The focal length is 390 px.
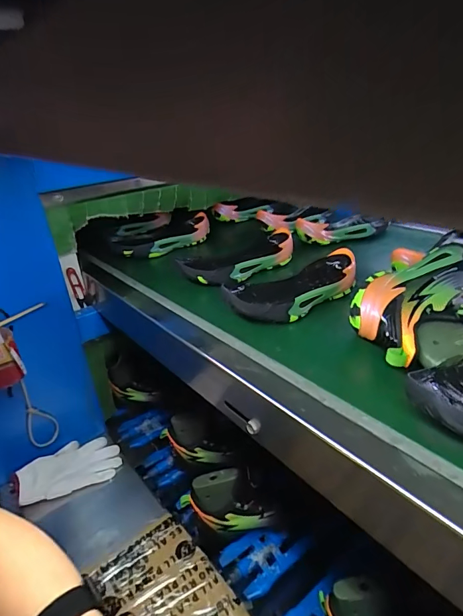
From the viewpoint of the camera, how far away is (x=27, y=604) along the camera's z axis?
0.28 metres

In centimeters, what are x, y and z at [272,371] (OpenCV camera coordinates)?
(4.7, 7.3, 45.4)

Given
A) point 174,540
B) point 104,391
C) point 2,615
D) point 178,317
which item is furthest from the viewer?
point 104,391

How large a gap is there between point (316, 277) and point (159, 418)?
0.56 m

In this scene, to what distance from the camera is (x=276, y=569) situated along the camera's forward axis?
651 millimetres

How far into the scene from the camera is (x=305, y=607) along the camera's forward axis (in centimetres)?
59.6

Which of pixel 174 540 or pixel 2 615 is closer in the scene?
pixel 2 615

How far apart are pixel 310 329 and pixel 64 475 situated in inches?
23.08

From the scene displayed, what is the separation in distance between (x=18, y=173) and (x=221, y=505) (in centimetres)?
64.0

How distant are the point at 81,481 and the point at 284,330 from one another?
539 mm

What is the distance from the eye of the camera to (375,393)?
0.48 meters

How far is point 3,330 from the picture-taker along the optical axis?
0.67m

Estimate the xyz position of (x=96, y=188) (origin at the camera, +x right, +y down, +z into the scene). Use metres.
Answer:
(-0.264, -0.235, 0.769)

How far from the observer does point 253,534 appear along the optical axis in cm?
69.9

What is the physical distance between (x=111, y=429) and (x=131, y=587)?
0.41m

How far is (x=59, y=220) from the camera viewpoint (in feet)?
2.45

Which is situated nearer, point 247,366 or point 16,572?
point 16,572

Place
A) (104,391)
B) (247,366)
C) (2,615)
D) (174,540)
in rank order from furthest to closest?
(104,391) > (174,540) > (247,366) > (2,615)

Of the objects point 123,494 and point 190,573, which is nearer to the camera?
point 190,573

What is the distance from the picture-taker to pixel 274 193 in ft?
3.16

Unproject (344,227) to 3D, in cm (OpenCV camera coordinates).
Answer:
(25.1, -17.9, 87.2)

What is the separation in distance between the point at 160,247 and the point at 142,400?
40.0cm

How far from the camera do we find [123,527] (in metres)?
0.82
